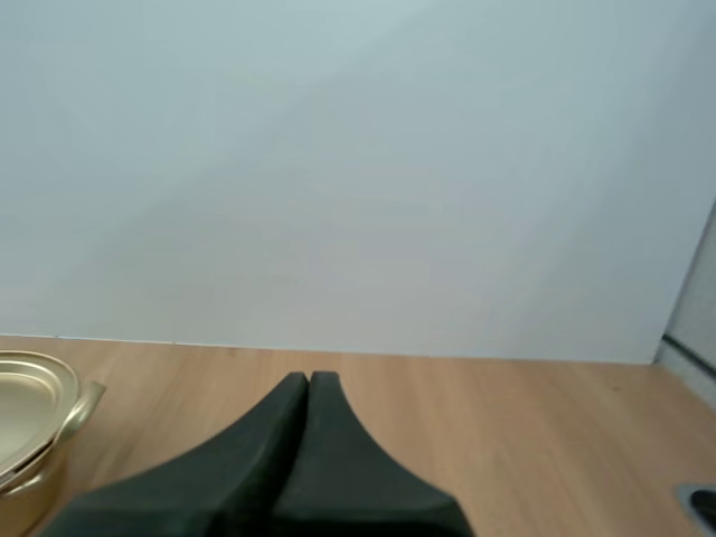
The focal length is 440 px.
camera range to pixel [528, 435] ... 413 mm
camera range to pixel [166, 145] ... 428 mm
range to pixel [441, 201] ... 461 mm
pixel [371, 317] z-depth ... 510 mm
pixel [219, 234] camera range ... 465 mm
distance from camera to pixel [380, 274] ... 490 mm
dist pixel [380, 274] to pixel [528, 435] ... 221 mm
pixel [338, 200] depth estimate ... 456 mm
